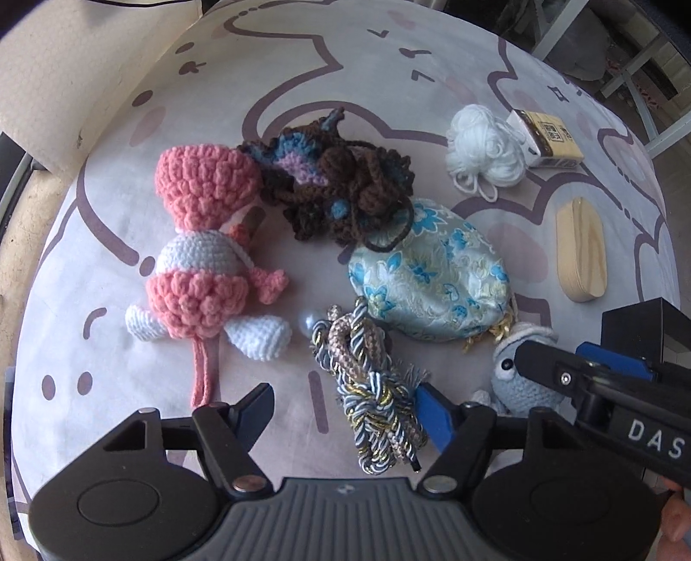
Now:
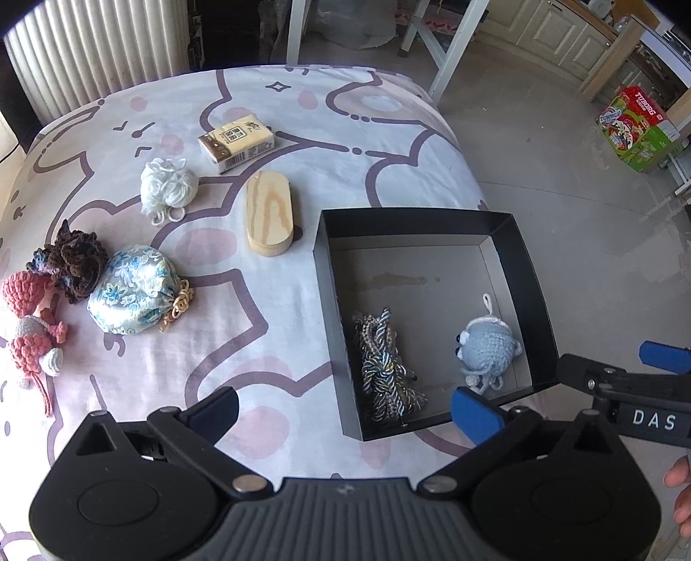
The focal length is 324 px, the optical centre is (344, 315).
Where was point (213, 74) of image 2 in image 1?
[493, 38]
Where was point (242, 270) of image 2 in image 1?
[549, 305]
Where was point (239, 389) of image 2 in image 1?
hidden
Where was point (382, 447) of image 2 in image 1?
hidden
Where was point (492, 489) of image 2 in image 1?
on the gripper
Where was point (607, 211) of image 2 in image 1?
out of view
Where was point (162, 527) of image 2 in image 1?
on the gripper
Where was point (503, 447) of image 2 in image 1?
on the gripper
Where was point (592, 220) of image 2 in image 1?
out of view
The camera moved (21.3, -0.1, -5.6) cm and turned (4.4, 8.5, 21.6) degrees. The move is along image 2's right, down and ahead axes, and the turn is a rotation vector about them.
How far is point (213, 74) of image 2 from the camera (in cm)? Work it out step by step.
Same point in image 1: (493, 38)
Lens distortion: too large to triangulate
Estimated depth ≈ 36.6 cm
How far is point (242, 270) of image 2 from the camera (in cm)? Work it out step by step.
Same point in image 1: (549, 305)
Lens distortion: too large to triangulate
Estimated depth ≈ 29.2 cm
